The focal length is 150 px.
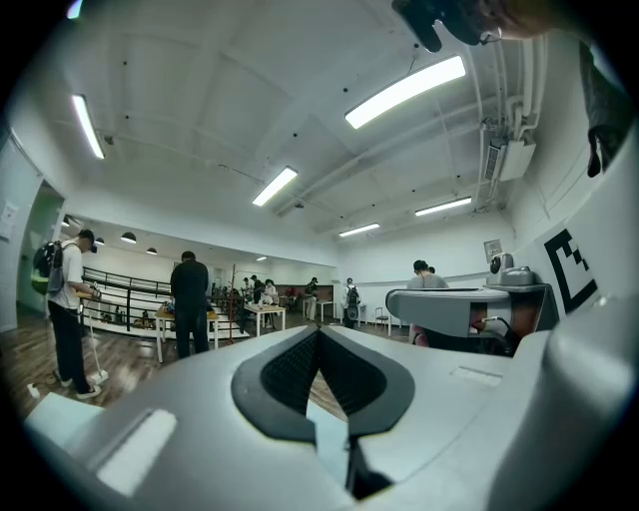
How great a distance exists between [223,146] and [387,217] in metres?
4.381

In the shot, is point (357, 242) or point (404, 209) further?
point (357, 242)

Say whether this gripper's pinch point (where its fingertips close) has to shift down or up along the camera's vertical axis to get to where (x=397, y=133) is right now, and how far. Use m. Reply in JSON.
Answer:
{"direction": "up", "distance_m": 1.926}

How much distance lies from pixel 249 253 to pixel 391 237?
439.3 cm

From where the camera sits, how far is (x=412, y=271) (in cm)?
407.6

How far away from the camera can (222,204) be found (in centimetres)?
320.6

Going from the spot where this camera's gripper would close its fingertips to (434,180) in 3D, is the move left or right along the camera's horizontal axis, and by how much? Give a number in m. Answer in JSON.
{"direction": "right", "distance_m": 2.465}

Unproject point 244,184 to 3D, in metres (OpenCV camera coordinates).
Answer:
(-1.746, -1.584, 3.096)

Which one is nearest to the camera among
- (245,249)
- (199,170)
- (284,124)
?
(284,124)

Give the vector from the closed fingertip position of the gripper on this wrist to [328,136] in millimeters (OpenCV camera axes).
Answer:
(146, -1927, 1953)

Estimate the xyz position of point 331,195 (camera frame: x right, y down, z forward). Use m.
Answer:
(0.302, -1.381, 3.477)

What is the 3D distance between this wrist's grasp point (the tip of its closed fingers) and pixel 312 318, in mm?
5994

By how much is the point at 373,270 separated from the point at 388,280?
0.619 m

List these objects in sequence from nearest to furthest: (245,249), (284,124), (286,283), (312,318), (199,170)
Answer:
(284,124) → (199,170) → (245,249) → (312,318) → (286,283)

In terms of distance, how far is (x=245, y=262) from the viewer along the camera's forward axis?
20.623ft

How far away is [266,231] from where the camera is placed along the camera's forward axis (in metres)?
4.030

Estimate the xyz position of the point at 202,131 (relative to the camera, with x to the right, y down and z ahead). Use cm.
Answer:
(-195.1, -202.0, 169.5)

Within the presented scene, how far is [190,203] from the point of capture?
266.5cm

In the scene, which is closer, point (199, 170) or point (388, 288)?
point (199, 170)

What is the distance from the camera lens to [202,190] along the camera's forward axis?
285.2 cm

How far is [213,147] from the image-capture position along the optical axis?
2061 mm

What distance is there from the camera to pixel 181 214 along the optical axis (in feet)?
8.267

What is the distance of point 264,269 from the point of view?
692.8cm

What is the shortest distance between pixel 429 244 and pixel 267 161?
4.719m

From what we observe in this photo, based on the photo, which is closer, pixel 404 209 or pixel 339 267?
pixel 404 209

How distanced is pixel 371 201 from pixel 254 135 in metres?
2.947

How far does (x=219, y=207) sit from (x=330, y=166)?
9.021 feet
